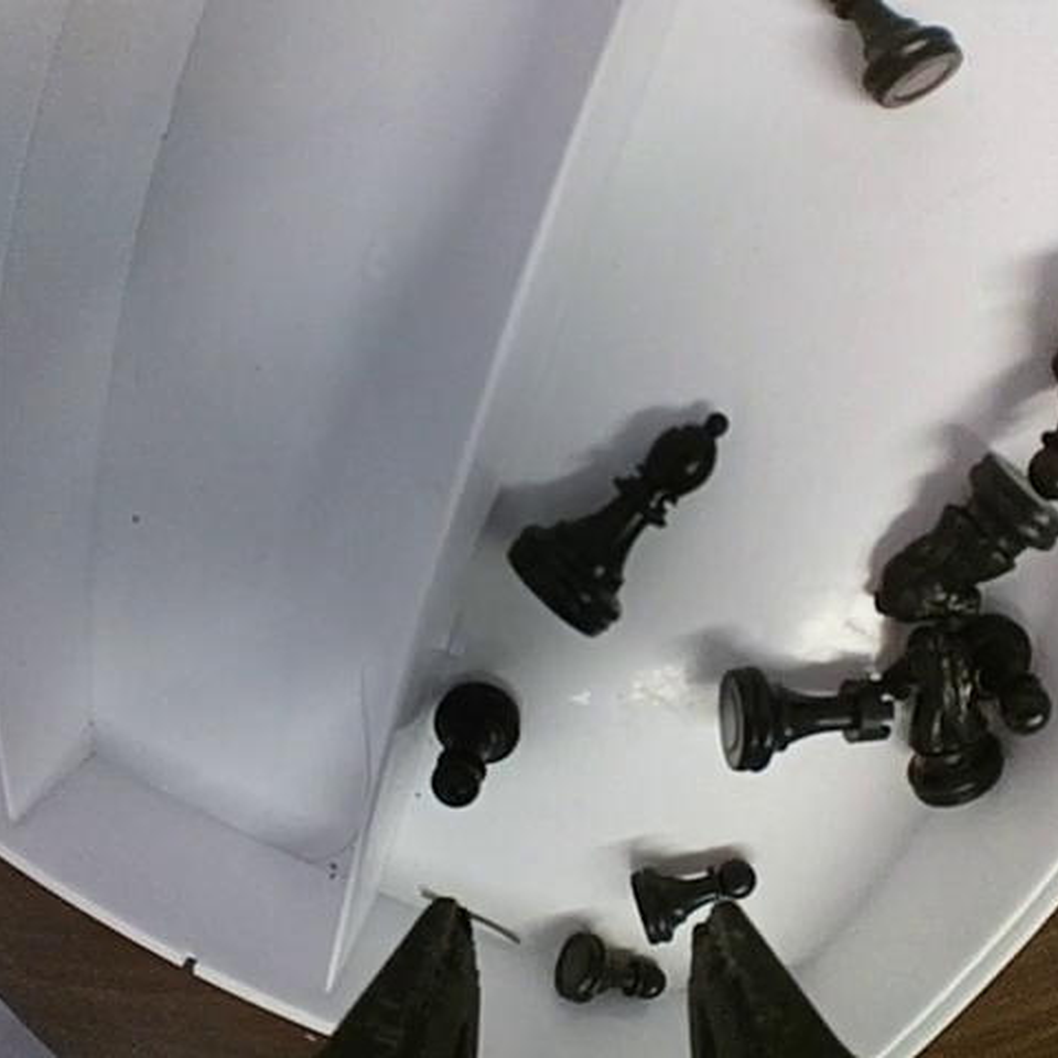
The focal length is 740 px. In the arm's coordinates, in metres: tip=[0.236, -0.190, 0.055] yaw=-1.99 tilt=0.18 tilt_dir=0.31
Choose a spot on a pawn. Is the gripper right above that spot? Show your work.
Pawn: pixel (666, 898)
Where the gripper would land: (611, 767)
Error right in the image ≈ 0.013 m
Error up in the image ≈ -0.026 m
Image right, in the arm's axes = (cos(yaw), sin(yaw)) = (cos(-1.99), sin(-1.99)) = (-0.407, -0.913)
Image up, in the arm's axes = (-sin(yaw), cos(yaw)) = (0.913, -0.407)
Move = error right × image right + error up × image up = 0.013 × (-0.407, -0.913) + (-0.026) × (0.913, -0.407) = (-0.029, -0.001) m
New position = tip + move = (0.236, -0.190) + (-0.029, -0.001) = (0.207, -0.191) m
Length of the move = √((-0.029)² + (-0.001)²) = 0.029 m
Lined up (within 0.02 m)? 0.029 ≥ 0.02, so no
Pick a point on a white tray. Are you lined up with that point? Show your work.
White tray: pixel (234, 292)
Where the gripper would land: (611, 767)
Error right in the image ≈ -0.066 m
Error up in the image ≈ 0.087 m
Image right, in the arm's axes = (cos(yaw), sin(yaw)) = (cos(-1.99), sin(-1.99)) = (-0.407, -0.913)
Image up, in the arm's axes = (-sin(yaw), cos(yaw)) = (0.913, -0.407)
Move = error right × image right + error up × image up = -0.066 × (-0.407, -0.913) + 0.087 × (0.913, -0.407) = (0.106, 0.025) m
New position = tip + move = (0.236, -0.190) + (0.106, 0.025) = (0.342, -0.165) m
Length of the move = √(0.106² + 0.025²) = 0.109 m
Lined up (within 0.02 m)? 0.109 ≥ 0.02, so no
